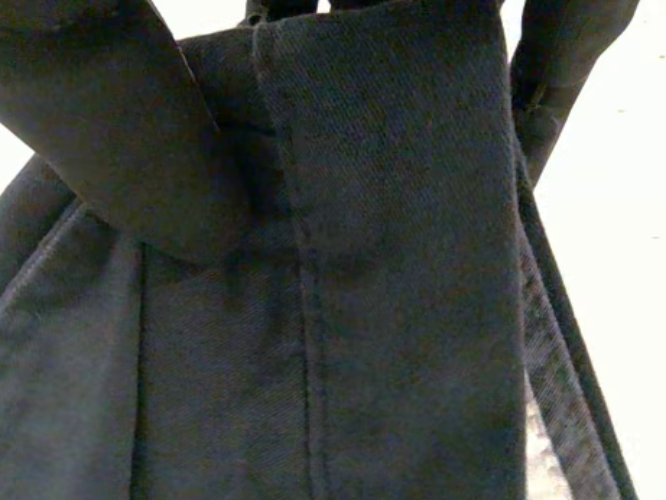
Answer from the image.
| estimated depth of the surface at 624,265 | 0.62m |
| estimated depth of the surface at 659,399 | 0.59m |
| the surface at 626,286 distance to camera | 0.61m |
